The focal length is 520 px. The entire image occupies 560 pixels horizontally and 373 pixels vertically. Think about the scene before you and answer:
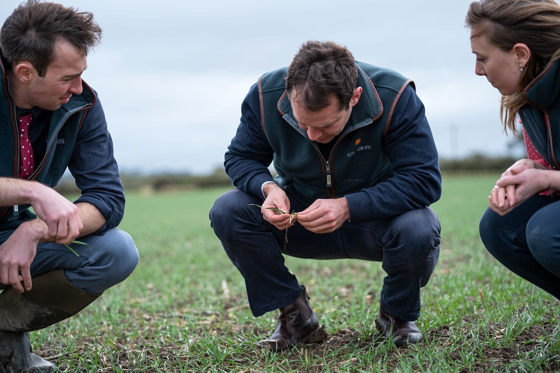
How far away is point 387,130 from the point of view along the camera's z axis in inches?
109

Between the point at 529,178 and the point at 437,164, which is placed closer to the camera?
the point at 529,178

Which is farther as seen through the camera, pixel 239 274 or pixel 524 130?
pixel 239 274

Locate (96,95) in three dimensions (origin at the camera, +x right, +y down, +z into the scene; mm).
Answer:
(-955, -476, 2711)

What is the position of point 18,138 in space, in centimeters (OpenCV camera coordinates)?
(-122, -22, 243)

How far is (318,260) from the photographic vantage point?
5.95 meters

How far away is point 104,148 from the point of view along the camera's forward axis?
2.72m

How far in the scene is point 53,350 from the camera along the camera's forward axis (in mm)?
2926

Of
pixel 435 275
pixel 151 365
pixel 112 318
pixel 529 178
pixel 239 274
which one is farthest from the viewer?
pixel 239 274

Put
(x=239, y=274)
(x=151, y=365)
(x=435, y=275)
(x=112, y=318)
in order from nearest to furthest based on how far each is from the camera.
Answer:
(x=151, y=365)
(x=112, y=318)
(x=435, y=275)
(x=239, y=274)

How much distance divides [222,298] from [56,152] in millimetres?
2105

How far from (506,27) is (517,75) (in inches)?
8.4

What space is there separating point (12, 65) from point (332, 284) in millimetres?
3077

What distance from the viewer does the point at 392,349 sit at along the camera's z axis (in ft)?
8.68

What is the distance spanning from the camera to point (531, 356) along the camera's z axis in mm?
2324

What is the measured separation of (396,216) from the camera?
2701mm

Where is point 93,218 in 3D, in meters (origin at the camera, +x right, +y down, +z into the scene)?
(-0.90, 0.16, 2.51)

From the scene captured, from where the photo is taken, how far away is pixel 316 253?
3059 millimetres

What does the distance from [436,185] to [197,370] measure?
153 cm

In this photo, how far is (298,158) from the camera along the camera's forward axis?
9.68 ft

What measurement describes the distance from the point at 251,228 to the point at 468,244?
408cm

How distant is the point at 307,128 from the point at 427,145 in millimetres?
638

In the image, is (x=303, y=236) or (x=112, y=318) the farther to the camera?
(x=112, y=318)
